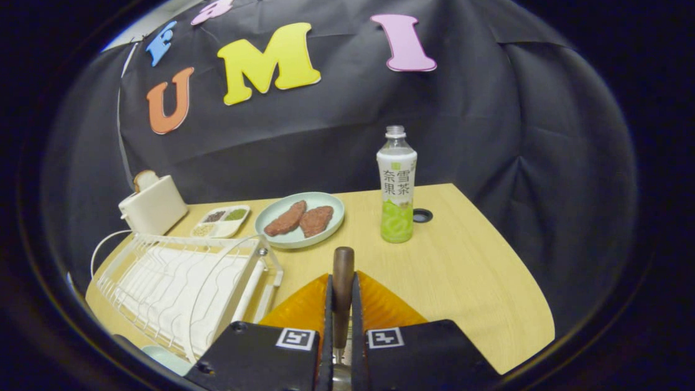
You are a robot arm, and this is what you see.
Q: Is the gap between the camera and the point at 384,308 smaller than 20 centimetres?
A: yes
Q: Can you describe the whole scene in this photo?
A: A gripper with orange fingers holds a utensil with a brown handle in front of a table. On the table are a white toaster with bread in it, a white rack, a small divided dish, a plate with two brown pieces of food, and a green and white bottle. Behind it hangs a dark cloth with colourful letters on it.
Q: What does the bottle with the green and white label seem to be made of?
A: It seems to be made of plastic.
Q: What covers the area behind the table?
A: Dark cloth
